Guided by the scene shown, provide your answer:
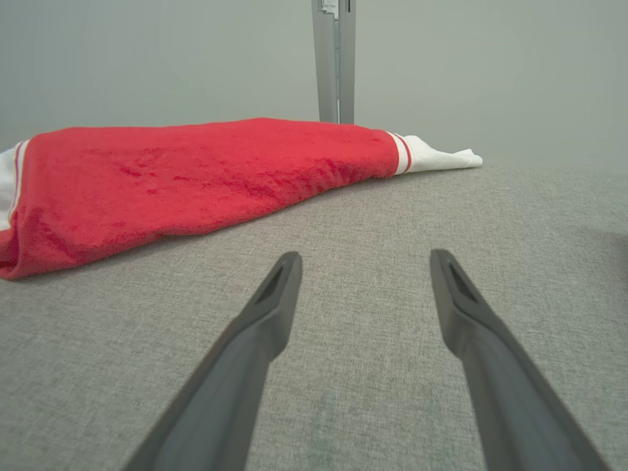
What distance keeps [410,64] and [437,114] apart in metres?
0.107

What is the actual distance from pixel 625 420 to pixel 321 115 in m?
0.648

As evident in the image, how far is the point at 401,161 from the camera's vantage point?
28.3cm

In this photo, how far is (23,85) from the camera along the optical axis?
0.791 m

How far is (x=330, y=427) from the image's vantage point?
14.3 cm

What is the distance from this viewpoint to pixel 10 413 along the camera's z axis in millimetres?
161

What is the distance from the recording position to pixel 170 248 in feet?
0.774

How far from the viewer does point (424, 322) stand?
0.581 feet

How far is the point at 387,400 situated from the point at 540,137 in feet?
2.125

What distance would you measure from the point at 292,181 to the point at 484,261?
152mm

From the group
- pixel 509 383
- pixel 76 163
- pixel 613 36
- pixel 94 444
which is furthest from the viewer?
pixel 613 36

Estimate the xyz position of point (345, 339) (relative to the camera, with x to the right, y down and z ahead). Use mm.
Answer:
(16, 56, 173)

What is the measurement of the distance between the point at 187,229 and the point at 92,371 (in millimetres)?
98

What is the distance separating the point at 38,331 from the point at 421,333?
0.213 m

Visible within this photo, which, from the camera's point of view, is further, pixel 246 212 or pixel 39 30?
pixel 39 30

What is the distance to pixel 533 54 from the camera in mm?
504

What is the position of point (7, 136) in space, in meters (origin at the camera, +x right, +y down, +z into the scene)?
(-0.407, -0.132, 0.455)

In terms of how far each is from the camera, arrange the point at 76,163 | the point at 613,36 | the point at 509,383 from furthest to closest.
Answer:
1. the point at 613,36
2. the point at 76,163
3. the point at 509,383

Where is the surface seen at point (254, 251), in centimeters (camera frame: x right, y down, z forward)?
(-4.1, 1.1, 22.8)

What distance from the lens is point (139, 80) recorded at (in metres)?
0.716

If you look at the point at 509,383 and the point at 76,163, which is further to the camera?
the point at 76,163

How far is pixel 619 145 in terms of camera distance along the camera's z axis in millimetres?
539

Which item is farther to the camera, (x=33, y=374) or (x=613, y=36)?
(x=613, y=36)
